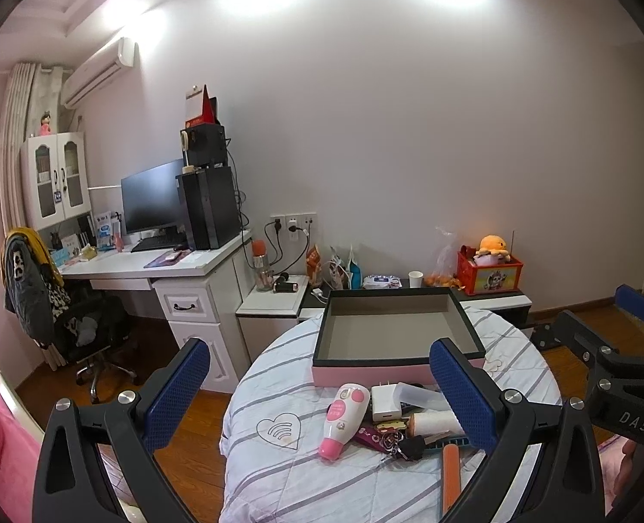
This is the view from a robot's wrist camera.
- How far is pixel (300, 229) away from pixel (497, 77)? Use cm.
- 142.3 cm
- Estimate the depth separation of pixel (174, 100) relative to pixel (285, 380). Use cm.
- 77.6 cm
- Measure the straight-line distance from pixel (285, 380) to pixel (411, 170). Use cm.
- 113.1 cm
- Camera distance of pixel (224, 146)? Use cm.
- 117.4 cm
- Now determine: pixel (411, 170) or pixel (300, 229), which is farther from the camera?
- pixel (300, 229)
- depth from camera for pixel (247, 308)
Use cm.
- 120.0 cm
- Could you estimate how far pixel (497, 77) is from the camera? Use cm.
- 92.7 cm
